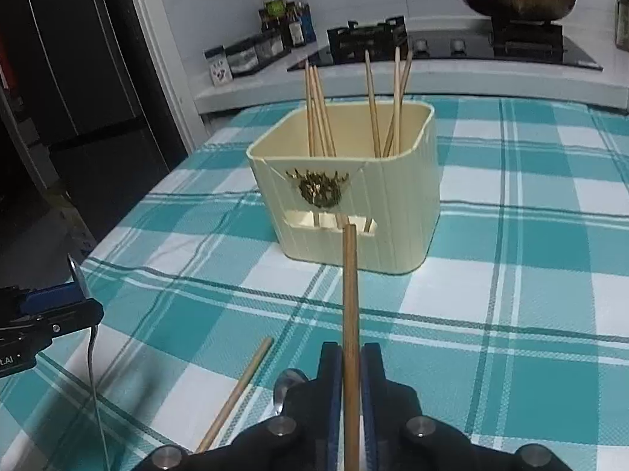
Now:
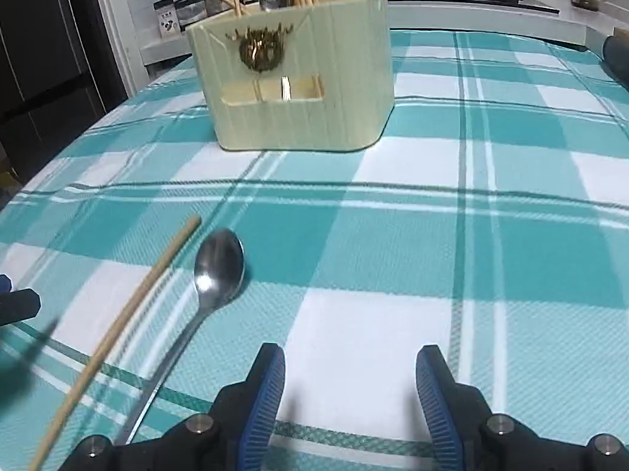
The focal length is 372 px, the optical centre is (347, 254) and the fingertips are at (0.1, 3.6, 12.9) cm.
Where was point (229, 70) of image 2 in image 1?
[290, 200]
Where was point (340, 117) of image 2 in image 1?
[390, 249]
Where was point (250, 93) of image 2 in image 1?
[310, 220]
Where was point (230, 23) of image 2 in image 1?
[290, 162]
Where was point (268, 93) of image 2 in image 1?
[326, 223]
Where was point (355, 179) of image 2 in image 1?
[402, 310]
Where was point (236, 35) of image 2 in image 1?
[296, 174]
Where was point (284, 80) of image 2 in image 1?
[341, 216]
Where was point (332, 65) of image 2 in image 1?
[383, 210]
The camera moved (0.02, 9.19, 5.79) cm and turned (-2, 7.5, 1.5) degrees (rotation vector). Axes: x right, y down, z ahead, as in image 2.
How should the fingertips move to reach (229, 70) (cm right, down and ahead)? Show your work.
Same point in image 1: (290, 200)
Lens distortion: too large to triangulate
Depth ≈ 26.8 cm
Right of the camera ≈ -9.8 cm
Down from the camera ≈ -15.2 cm
Offset = (right, down, depth) − fingertips = (-9.8, -15.2, 26.8) − (0.1, 3.6, 12.9) = (-9.9, -18.8, 13.9) cm
Would the fingertips close on that exact spot? no
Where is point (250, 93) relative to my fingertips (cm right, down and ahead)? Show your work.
Same point in image 1: (310, 220)
Lens distortion: too large to triangulate
Depth ≈ 27.9 cm
Right of the camera ≈ -8.1 cm
Down from the camera ≈ -13.4 cm
Offset = (right, down, depth) − fingertips = (-8.1, -13.4, 27.9) − (0.1, 3.6, 12.9) = (-8.2, -17.0, 15.0) cm
Would the fingertips close on that exact spot? no
